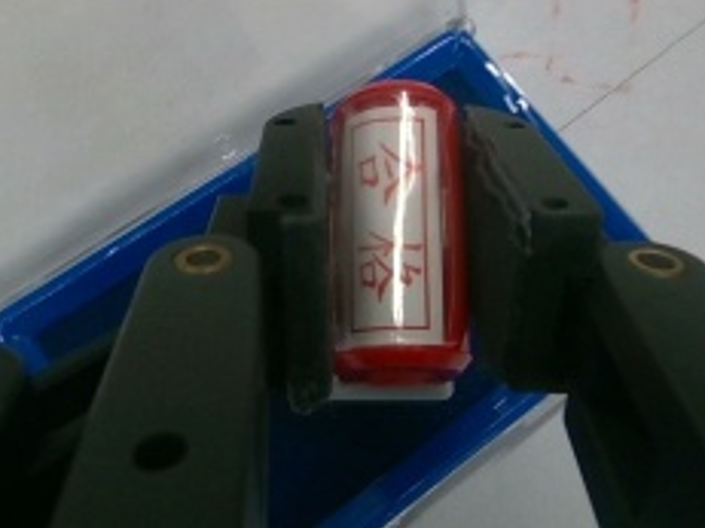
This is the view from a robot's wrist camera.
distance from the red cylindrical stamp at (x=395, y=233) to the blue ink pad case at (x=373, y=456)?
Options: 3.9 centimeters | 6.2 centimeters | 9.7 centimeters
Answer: 6.2 centimeters
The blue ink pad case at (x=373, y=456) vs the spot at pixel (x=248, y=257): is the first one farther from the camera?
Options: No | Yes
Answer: Yes
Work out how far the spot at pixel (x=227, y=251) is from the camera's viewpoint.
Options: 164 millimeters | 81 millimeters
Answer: 81 millimeters
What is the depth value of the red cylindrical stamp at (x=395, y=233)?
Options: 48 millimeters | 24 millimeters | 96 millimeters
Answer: 96 millimeters
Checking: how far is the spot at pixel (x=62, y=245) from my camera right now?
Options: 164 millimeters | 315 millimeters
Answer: 164 millimeters
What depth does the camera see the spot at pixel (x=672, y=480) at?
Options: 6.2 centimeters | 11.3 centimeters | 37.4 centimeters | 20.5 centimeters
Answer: 6.2 centimeters
